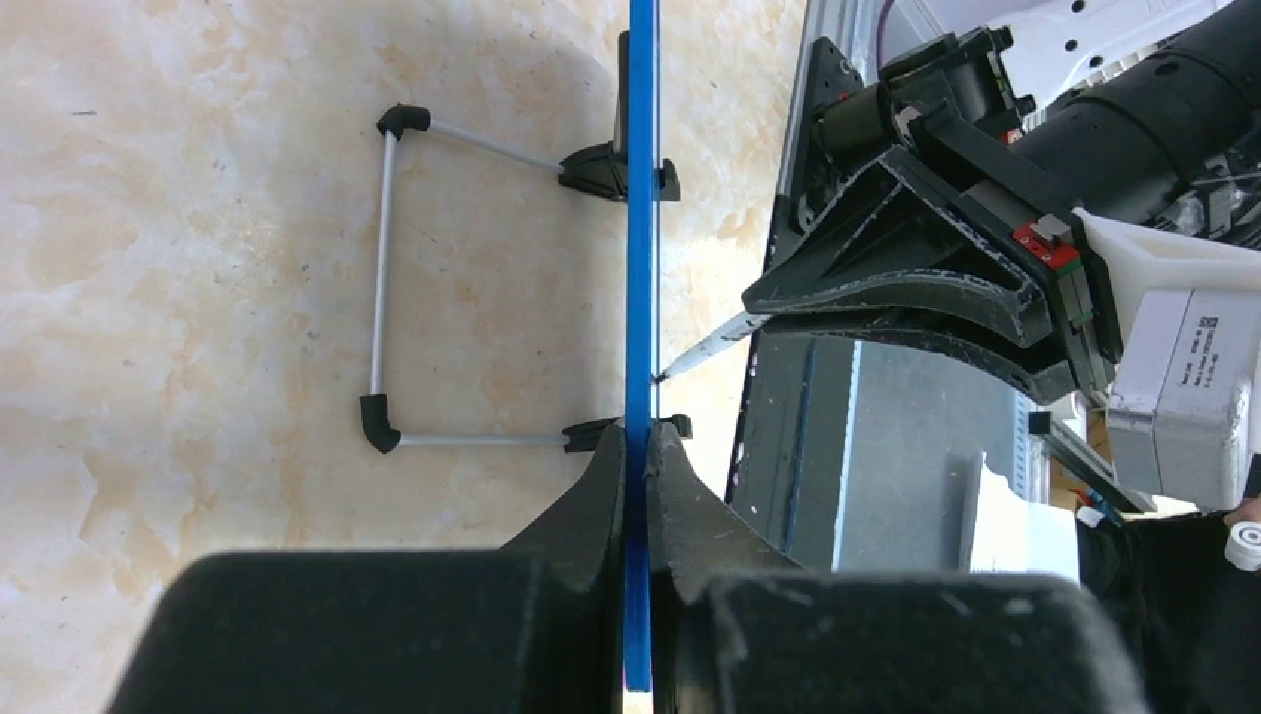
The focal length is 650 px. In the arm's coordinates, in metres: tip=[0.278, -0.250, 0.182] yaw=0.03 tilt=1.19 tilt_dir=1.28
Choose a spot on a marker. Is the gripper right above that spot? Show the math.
Marker: at (742, 326)
Going straight down, the gripper lands at: (396, 464)
Gap right in the image ≈ 0.112 m
Gap up in the image ≈ 0.060 m
Image right, in the arm's axes = (cos(yaw), sin(yaw)) = (cos(0.03), sin(0.03)) = (1.000, 0.030)
Image up, in the arm's axes = (-sin(yaw), cos(yaw)) = (-0.030, 1.000)
Move = gap right × image right + gap up × image up = 0.112 × (1.000, 0.030) + 0.060 × (-0.030, 1.000) = (0.110, 0.063) m
Target = tip + move = (0.278, -0.250) + (0.110, 0.063) = (0.388, -0.187) m
Distance to move = √(0.110² + 0.063²) = 0.127 m
Lined up (within 0.02 m)? 0.127 ≥ 0.02, so no
